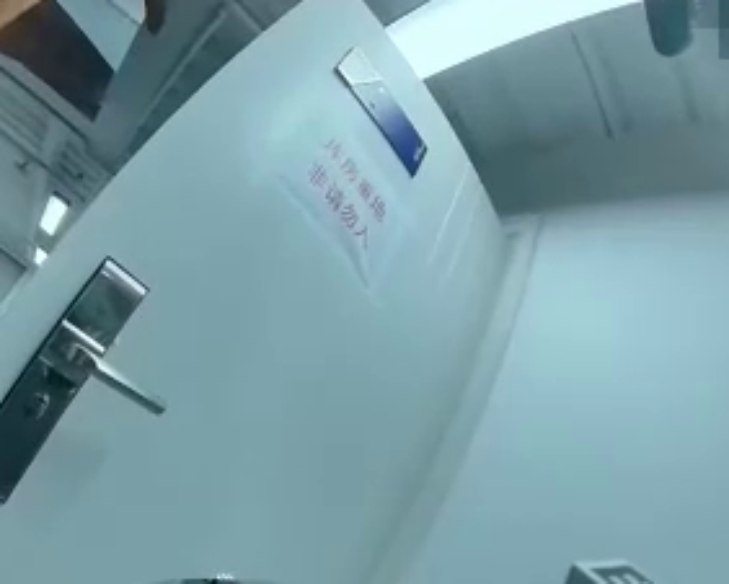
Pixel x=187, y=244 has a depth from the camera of 510 millimetres.
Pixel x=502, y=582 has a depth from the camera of 682 millimetres.
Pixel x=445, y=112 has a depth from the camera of 1665 millimetres.
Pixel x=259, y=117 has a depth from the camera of 634 millimetres.
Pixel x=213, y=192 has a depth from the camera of 552 millimetres.
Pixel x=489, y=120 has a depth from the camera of 1636 millimetres.
